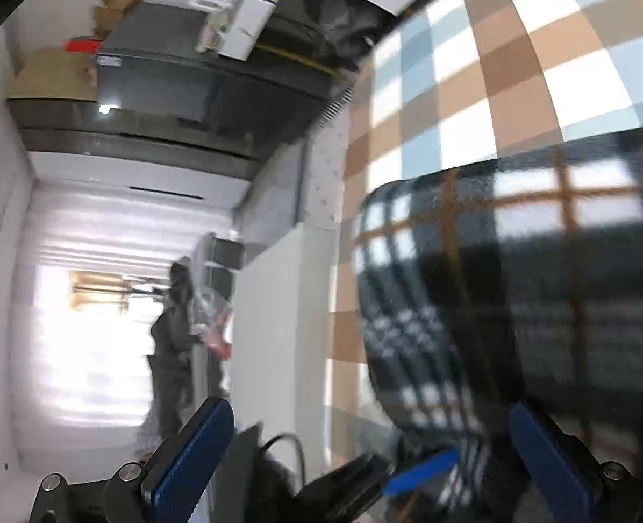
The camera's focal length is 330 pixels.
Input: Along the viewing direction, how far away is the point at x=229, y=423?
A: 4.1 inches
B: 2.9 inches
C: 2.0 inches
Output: A
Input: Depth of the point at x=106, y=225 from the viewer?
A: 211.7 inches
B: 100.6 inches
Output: B
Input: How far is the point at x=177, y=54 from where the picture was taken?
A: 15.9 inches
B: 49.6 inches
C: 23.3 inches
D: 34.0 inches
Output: B
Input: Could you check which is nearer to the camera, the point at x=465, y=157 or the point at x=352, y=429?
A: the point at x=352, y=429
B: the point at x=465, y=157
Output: B
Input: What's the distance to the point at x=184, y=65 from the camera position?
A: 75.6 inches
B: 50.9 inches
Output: B
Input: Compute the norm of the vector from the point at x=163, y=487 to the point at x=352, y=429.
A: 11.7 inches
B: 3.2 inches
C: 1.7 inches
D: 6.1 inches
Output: A
